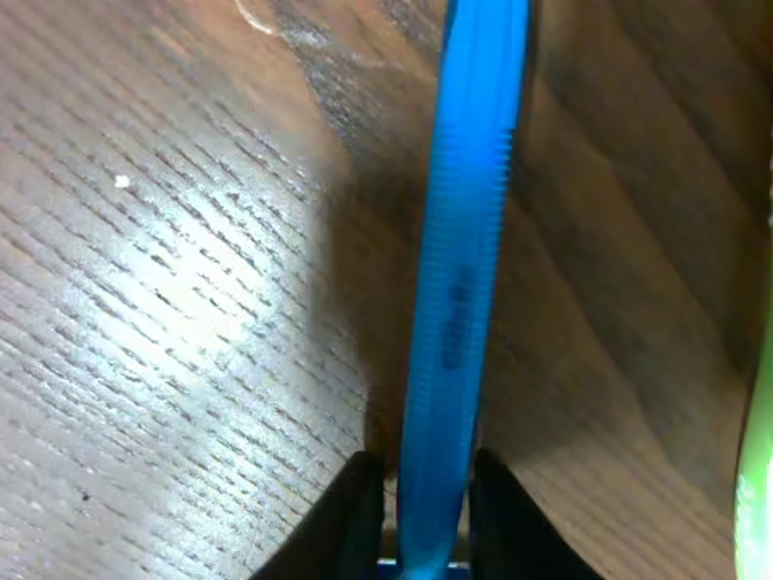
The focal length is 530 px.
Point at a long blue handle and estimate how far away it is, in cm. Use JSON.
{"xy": [485, 26], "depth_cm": 7.0}
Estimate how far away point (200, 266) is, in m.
0.085
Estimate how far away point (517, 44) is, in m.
0.071
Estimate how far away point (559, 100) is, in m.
0.078
